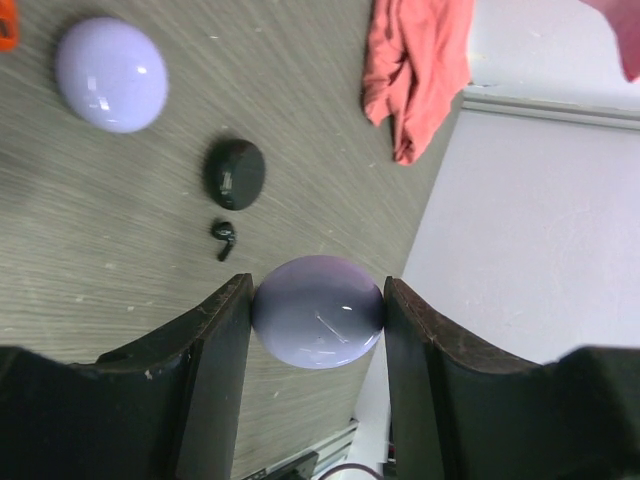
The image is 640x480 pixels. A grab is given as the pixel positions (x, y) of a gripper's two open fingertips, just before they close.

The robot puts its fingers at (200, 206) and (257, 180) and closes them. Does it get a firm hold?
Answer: Yes

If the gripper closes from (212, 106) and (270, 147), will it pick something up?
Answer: No

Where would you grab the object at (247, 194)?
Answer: [[217, 222], [240, 122]]

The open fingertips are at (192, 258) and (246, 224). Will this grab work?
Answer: Yes

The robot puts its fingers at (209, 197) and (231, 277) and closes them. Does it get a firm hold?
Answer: No

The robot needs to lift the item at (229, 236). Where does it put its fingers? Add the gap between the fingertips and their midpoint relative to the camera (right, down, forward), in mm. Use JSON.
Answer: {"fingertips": [[200, 250], [240, 223]], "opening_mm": 41, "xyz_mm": [-72, -4, 284]}

